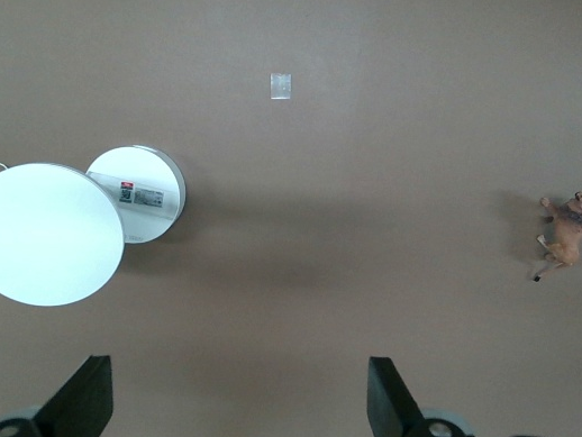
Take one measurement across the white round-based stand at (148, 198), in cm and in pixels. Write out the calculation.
Real size ≈ 11.1 cm
Endpoints: (119, 147), (165, 229)
Apparent size = √((165 - 119)² + (229 - 147)²) = 94 px
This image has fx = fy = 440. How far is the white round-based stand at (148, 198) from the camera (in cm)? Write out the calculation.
Distance from the camera = focal length × real size / apparent size = 440 × 11.1 / 94 = 52.0 cm
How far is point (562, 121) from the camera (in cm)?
53.7
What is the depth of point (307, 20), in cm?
51.3
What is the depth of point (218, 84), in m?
0.527
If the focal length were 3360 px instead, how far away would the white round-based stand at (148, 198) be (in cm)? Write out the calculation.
Distance from the camera = focal length × real size / apparent size = 3360 × 11.1 / 94 = 396.8 cm
